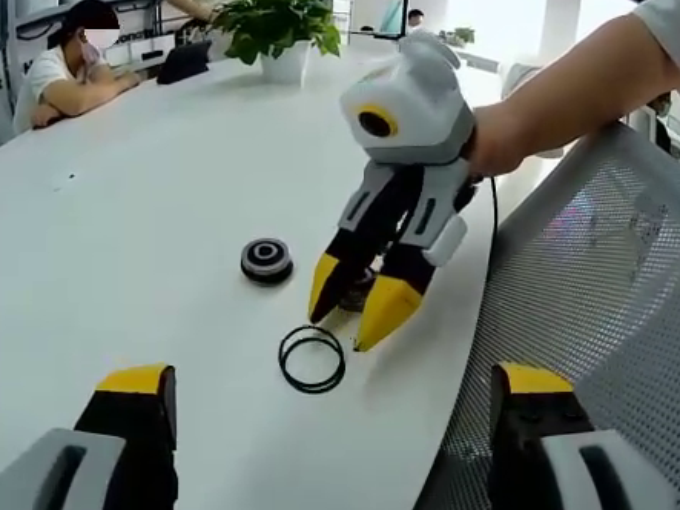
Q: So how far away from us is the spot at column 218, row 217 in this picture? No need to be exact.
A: 0.33 metres
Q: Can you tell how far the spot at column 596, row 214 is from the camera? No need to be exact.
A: 0.22 metres
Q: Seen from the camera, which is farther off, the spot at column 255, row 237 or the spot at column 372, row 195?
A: the spot at column 255, row 237
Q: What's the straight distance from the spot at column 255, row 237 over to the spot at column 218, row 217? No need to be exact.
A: 0.06 metres
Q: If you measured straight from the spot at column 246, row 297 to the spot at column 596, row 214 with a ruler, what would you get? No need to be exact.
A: 0.31 metres
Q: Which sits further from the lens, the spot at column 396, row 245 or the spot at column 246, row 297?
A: the spot at column 246, row 297
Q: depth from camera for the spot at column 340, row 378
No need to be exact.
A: 0.21 metres
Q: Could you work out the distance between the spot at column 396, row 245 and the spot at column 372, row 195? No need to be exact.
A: 0.05 metres
